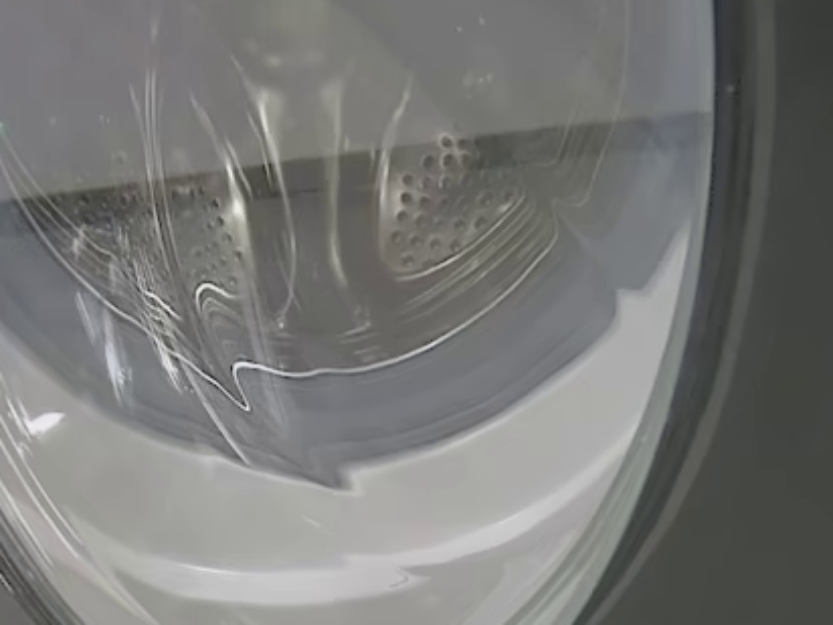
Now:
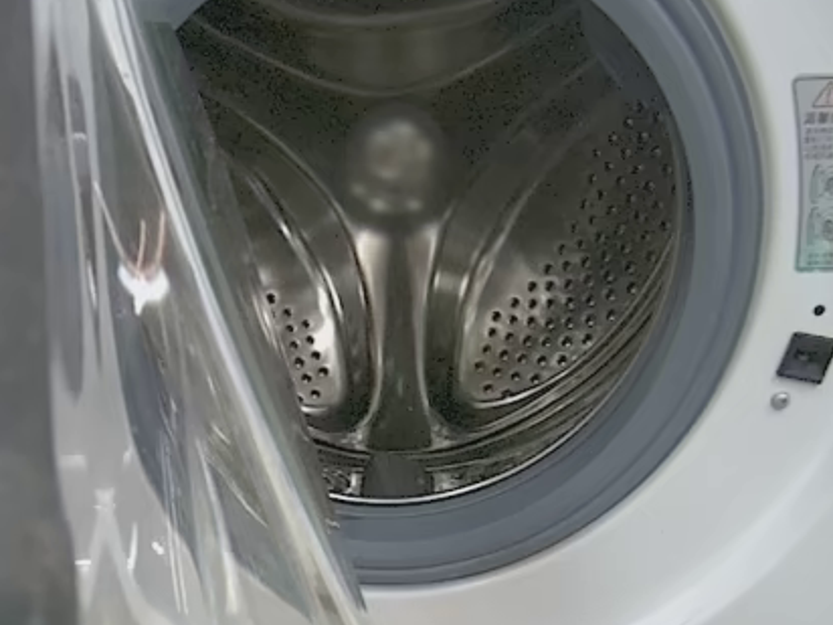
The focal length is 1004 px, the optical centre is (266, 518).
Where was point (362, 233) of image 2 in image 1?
[262, 97]
